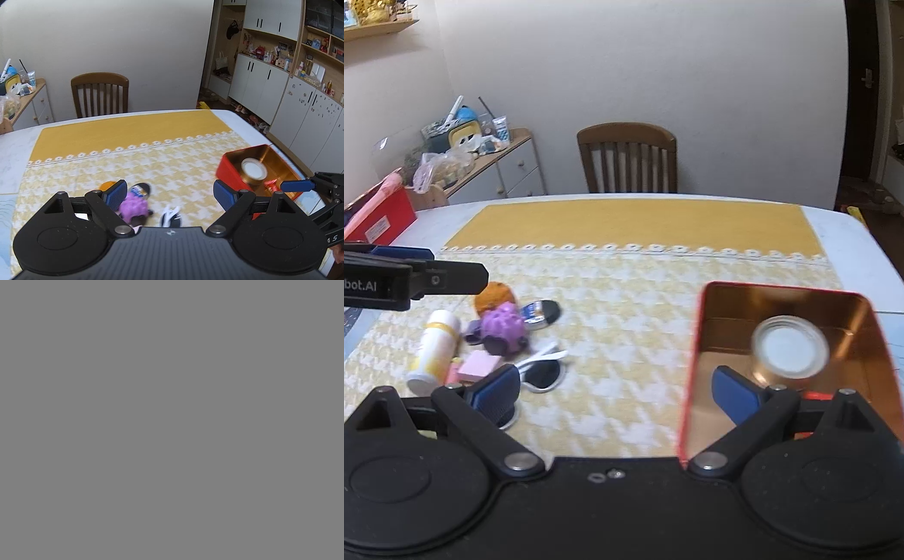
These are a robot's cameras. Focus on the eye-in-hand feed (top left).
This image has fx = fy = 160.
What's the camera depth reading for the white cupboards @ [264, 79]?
Roughly 185.5 cm.

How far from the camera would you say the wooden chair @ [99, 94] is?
The camera is 104.1 cm from the wooden chair @ [99, 94].

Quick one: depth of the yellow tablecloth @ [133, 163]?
I'd estimate 38.5 cm.

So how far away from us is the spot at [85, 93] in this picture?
It's 101.0 cm away.

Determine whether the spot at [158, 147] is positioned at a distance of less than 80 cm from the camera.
yep

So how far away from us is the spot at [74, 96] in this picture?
Roughly 98.4 cm.

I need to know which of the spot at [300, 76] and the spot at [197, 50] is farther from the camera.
That's the spot at [300, 76].

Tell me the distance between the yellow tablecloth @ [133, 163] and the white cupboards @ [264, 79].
I'd say 224.4 cm.

